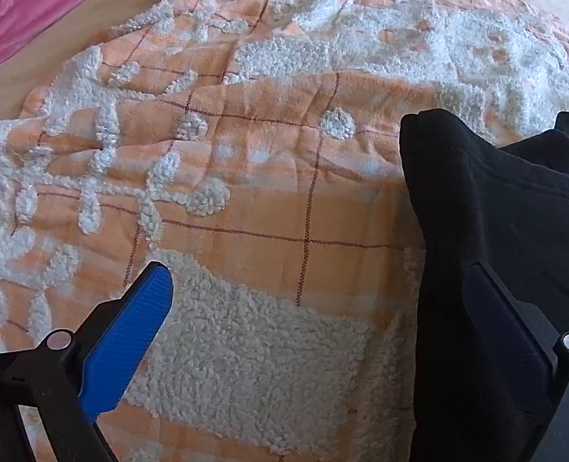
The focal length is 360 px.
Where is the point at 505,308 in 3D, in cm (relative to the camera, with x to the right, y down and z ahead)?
(5.6, 2.3, 7.9)

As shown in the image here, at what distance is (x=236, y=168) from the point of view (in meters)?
0.182

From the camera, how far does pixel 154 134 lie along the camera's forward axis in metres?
0.180

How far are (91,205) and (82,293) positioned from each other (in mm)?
45

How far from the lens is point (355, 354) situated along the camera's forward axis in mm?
145

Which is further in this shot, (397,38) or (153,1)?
(153,1)

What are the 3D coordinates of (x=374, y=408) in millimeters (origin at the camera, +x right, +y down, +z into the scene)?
(35, 76, 135)

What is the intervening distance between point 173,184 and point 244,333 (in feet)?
0.267

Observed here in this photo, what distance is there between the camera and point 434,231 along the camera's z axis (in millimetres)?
142

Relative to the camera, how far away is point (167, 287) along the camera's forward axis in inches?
4.52

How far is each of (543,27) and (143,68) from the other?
0.460 metres

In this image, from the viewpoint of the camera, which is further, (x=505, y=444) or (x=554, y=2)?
(x=554, y=2)

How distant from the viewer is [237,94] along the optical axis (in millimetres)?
187

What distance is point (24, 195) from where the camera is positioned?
164 millimetres

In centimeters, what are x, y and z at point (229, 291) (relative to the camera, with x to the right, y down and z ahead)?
(-2.4, 2.7, 15.5)

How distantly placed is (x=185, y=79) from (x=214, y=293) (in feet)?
0.486

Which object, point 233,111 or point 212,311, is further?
point 233,111

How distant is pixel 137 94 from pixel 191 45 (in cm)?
5.6

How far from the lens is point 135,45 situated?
0.222 meters

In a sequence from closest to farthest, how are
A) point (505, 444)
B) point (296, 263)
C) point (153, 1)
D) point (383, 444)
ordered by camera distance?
1. point (505, 444)
2. point (383, 444)
3. point (296, 263)
4. point (153, 1)

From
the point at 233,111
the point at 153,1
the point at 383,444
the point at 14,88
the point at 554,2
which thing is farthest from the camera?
the point at 554,2

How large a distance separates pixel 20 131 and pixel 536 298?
0.280 m

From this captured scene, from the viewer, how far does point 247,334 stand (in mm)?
147
